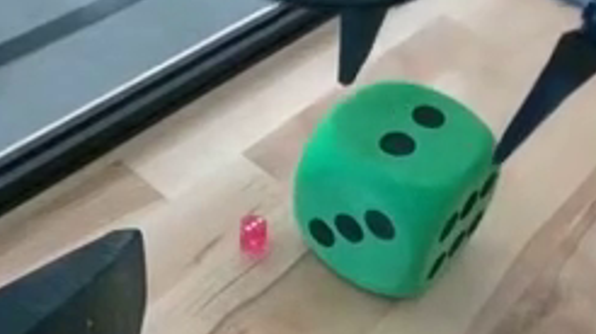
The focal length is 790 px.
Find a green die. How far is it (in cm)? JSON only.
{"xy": [396, 173], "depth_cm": 35.5}
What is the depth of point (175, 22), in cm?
201.8
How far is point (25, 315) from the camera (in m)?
0.076
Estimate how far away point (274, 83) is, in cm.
51.8
